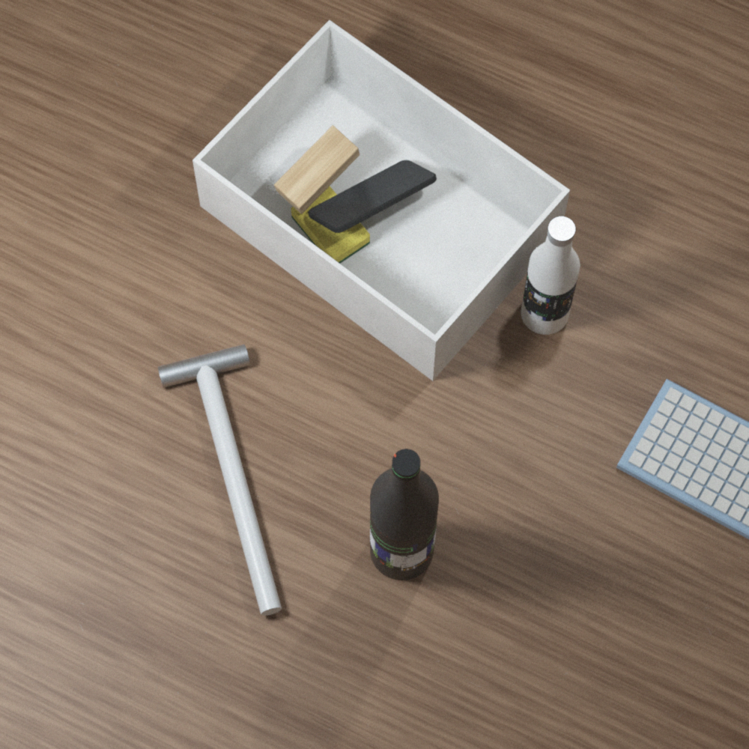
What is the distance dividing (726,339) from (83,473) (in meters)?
0.807

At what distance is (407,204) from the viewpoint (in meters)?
2.506

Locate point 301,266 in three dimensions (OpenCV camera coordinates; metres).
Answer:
(-0.090, -0.133, 2.422)

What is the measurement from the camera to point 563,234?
88.02 inches

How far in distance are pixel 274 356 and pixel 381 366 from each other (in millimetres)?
133

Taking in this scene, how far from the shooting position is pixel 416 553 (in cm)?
222.9

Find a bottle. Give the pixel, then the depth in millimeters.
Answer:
(403, 518), 2132 millimeters

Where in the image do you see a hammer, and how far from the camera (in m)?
(229, 460), 2.348 m

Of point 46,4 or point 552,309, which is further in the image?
point 46,4

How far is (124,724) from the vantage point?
2250 millimetres

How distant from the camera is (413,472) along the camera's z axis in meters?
2.050

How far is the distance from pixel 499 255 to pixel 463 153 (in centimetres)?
13.7

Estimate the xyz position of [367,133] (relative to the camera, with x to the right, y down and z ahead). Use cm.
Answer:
(-0.9, -31.2, 254.6)

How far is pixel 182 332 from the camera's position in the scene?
8.006 ft

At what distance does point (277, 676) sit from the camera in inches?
89.47

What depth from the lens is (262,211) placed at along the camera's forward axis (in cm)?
237.1

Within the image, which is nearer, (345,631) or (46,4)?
(345,631)

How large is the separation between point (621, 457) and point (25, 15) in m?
0.987

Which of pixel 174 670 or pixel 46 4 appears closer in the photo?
pixel 174 670
